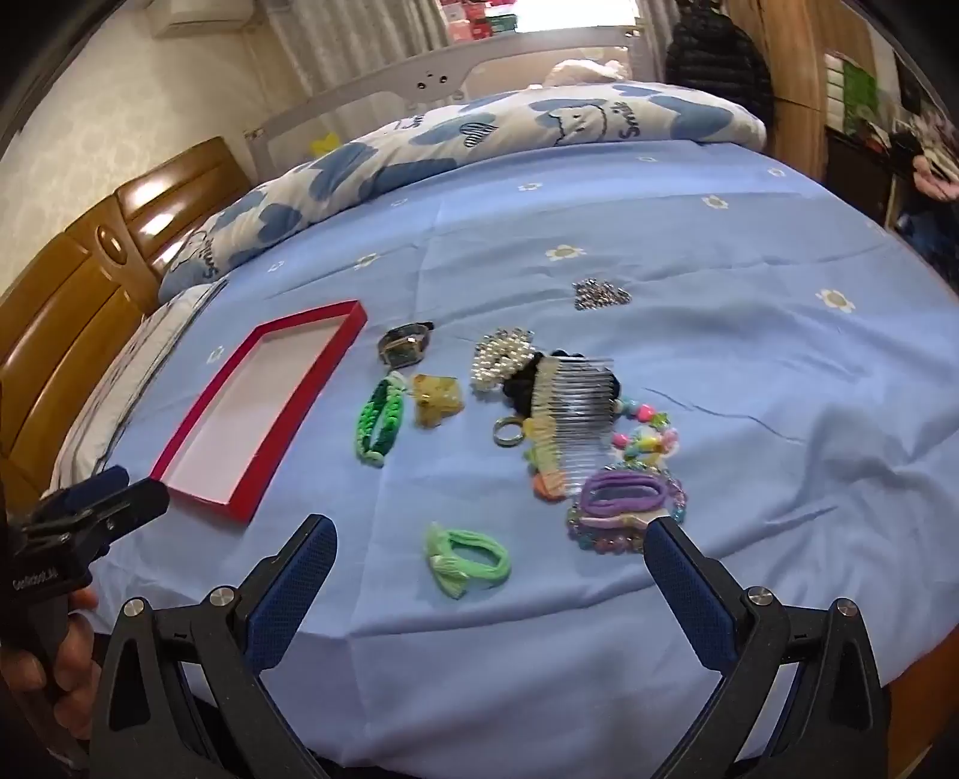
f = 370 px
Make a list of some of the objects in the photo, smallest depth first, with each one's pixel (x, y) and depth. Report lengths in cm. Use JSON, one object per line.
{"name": "colorful bead bracelet", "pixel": [626, 532], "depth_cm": 17.7}
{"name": "light green hair tie", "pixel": [452, 572], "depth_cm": 17.7}
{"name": "purple hair tie", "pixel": [607, 494], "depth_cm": 19.0}
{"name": "colorful bead bracelet", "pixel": [654, 438], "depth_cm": 21.2}
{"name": "black scrunchie", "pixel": [518, 388], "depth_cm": 26.4}
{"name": "green braided bracelet", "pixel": [386, 401], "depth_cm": 30.0}
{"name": "pearl hair tie", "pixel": [500, 355], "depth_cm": 31.2}
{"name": "red shallow box", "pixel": [225, 452], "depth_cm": 32.9}
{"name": "wristwatch", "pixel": [404, 346], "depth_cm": 33.9}

